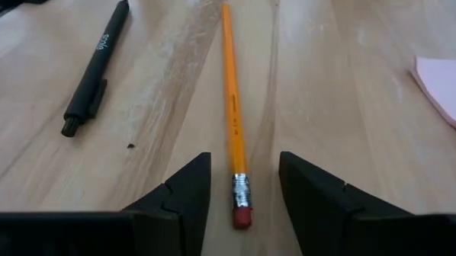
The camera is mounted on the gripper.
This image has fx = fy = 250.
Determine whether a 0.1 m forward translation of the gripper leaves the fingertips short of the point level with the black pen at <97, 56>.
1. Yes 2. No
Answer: 2. No
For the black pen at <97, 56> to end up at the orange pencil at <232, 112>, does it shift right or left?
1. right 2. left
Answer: 1. right
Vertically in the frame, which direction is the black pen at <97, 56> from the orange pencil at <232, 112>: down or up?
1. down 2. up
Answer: 2. up
